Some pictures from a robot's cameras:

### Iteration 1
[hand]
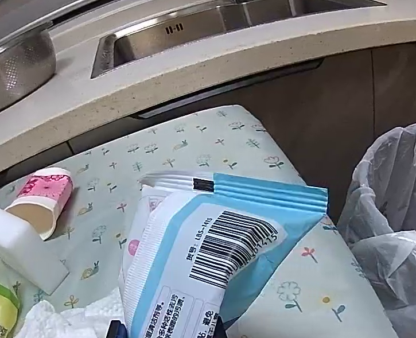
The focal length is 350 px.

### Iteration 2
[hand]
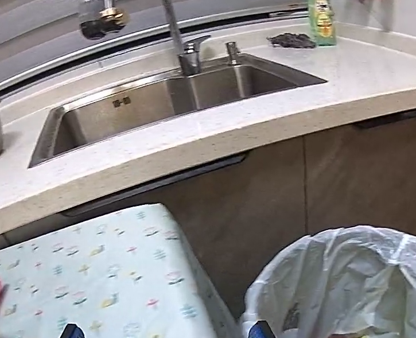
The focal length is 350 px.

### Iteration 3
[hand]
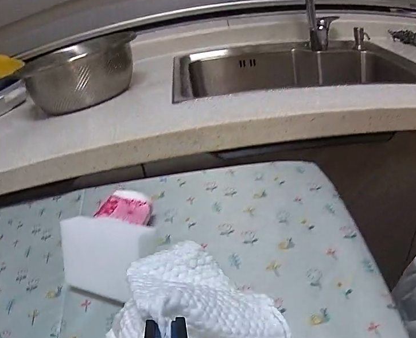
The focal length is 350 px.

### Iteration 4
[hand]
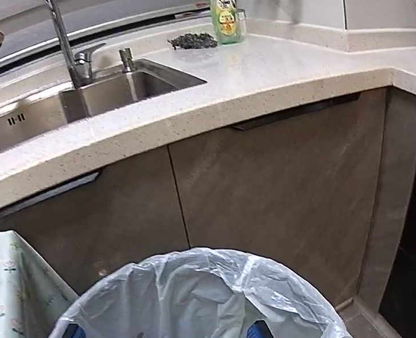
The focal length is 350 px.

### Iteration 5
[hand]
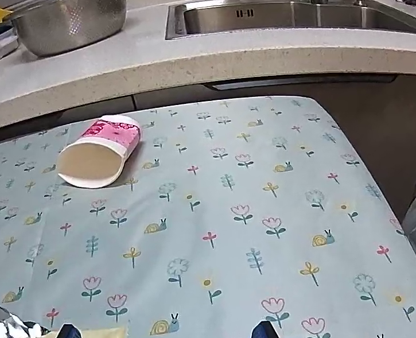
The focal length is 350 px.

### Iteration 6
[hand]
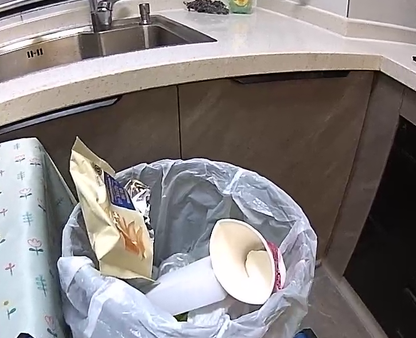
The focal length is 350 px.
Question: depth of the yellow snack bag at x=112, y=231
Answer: 0.294 meters

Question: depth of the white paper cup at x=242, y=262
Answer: 0.322 meters

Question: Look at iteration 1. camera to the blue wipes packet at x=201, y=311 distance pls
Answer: 0.097 meters

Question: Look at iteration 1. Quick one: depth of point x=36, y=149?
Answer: 0.478 meters

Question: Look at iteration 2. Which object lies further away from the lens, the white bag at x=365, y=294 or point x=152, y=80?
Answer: point x=152, y=80

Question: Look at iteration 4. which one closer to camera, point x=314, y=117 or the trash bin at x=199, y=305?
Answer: the trash bin at x=199, y=305

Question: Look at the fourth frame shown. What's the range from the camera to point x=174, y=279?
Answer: 0.345 meters

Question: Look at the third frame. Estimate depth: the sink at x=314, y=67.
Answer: 0.926 meters

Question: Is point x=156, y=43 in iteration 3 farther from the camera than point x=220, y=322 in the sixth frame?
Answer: yes

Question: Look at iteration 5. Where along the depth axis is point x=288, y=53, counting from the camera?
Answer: 0.467 meters

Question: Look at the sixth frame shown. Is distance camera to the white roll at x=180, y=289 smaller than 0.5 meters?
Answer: yes

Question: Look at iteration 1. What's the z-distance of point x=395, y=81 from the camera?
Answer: 0.567 meters

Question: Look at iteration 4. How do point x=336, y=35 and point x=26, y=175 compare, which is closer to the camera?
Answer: point x=26, y=175

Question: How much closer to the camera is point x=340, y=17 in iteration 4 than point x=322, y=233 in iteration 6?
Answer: 0.321 meters

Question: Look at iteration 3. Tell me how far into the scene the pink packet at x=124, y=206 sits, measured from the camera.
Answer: 0.395 meters

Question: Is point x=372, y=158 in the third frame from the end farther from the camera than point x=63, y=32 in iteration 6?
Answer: no

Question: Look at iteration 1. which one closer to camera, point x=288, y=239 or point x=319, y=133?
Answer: point x=288, y=239

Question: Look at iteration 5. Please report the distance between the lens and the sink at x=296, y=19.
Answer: 0.892 meters

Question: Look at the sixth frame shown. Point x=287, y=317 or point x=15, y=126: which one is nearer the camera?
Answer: point x=287, y=317

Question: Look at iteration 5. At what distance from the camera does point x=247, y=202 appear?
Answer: 0.307 meters

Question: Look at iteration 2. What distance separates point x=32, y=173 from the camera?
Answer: 0.535 meters

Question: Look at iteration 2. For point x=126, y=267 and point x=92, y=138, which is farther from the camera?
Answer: point x=92, y=138

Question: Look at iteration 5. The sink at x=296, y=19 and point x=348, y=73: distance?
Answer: 0.485 meters

